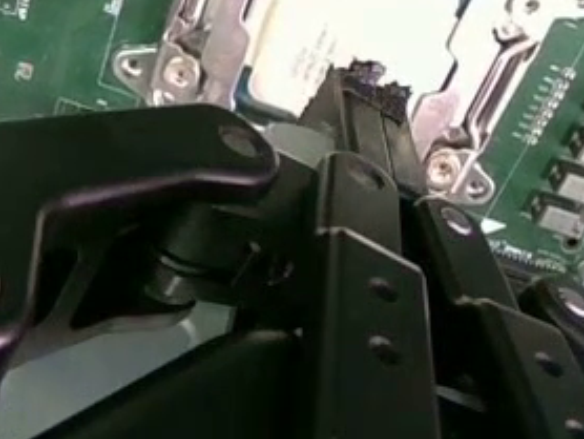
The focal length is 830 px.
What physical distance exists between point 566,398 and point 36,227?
0.058 metres

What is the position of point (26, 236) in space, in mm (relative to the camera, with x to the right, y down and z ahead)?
(-25, 2, 80)

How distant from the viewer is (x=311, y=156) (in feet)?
0.434

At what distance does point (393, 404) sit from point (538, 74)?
0.144 meters

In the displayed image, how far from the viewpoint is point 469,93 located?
19.9 centimetres

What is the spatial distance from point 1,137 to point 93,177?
0.036 feet

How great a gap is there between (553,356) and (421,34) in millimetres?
110

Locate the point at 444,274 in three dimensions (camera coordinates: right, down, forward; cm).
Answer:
(2.0, 0.7, 11.1)

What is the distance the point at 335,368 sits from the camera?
0.078 meters

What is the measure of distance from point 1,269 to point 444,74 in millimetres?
141

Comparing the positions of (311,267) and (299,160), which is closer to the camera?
(311,267)

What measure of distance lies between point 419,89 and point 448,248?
0.289 ft

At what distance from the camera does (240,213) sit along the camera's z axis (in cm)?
10.9

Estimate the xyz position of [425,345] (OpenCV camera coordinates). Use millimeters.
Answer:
(14, 13, 87)

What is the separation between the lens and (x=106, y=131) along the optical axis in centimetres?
10.1

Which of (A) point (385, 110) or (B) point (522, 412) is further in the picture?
(A) point (385, 110)

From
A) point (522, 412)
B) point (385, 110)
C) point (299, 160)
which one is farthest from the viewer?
point (385, 110)

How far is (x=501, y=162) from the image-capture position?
215mm

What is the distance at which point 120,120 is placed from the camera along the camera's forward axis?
0.105 m

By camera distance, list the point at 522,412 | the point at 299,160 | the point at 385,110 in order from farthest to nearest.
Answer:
the point at 385,110, the point at 299,160, the point at 522,412

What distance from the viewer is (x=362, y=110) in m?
0.149

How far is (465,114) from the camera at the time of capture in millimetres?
203

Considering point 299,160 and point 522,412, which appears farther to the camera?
point 299,160
